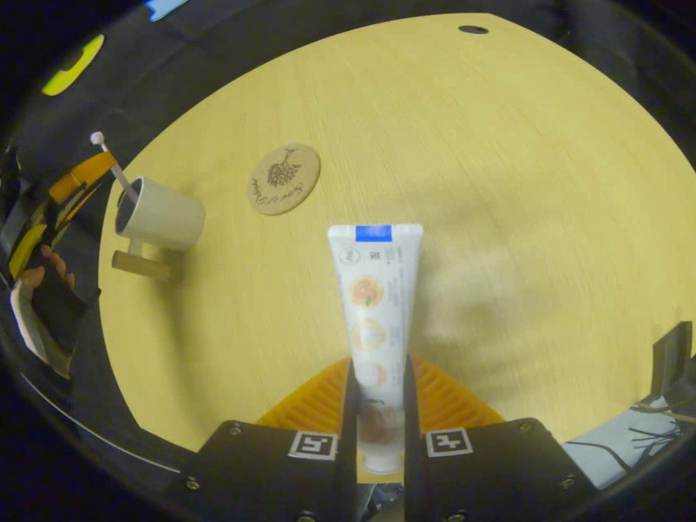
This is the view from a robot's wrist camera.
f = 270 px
quick q: the spot at pixel (161, 277) farther from cam than the spot at pixel (291, 326)?

Yes

quick q: the spot at pixel (500, 115) farther from cam than the spot at pixel (568, 246)?

Yes

quick q: the spot at pixel (464, 363) farther from cam than the spot at pixel (449, 176)?

No

What's the camera depth reading for the spot at pixel (242, 331), in mm? Just the number.

250

